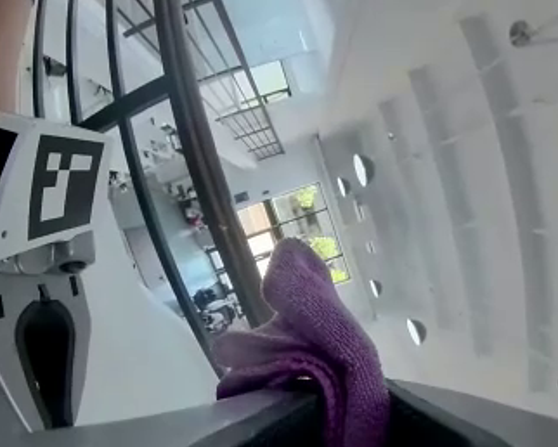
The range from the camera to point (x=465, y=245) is 4.11m.
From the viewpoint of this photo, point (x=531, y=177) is 2.35m away.
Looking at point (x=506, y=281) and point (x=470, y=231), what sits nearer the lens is point (x=506, y=281).
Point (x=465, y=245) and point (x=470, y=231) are 0.30m apart.
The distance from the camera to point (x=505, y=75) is 2.29m.
